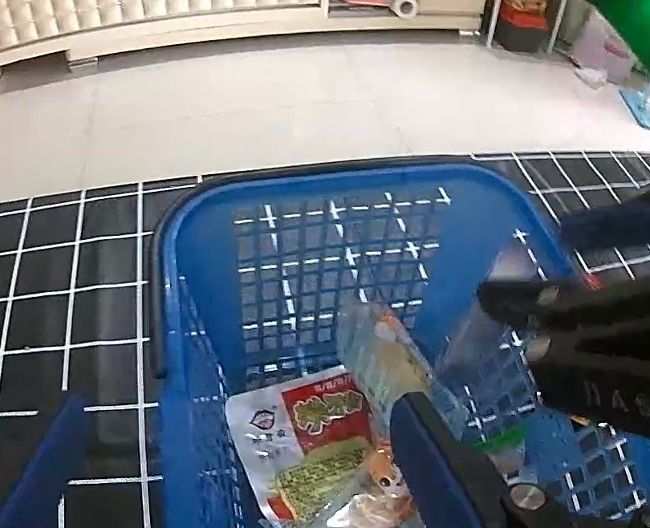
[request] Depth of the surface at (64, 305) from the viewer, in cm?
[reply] about 30.6 cm
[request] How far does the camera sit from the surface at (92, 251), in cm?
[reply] about 33.9 cm
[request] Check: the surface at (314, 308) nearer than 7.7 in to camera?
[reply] no
